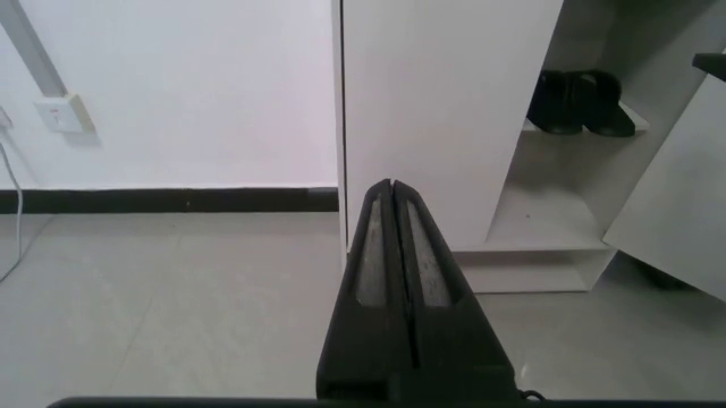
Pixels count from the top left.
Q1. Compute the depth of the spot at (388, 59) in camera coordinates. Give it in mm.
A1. Approx. 397 millimeters.

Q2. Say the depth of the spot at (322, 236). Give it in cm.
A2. Approx. 77.4 centimeters.

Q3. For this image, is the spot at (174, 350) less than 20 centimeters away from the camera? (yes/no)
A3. No.

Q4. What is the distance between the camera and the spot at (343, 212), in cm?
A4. Approx. 53.0 centimeters.

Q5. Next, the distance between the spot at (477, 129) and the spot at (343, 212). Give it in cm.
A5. Approx. 21.1 centimeters.

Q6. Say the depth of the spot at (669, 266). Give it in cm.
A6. Approx. 55.9 centimeters.

